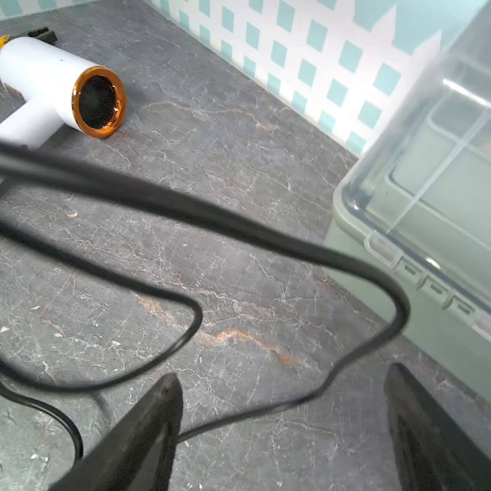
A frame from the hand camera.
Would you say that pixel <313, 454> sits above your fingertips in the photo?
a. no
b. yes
a

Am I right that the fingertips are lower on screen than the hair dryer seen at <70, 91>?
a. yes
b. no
a

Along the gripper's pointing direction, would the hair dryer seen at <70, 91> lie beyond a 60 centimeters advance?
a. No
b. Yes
a

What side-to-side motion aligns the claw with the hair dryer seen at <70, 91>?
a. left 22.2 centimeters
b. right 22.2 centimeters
a

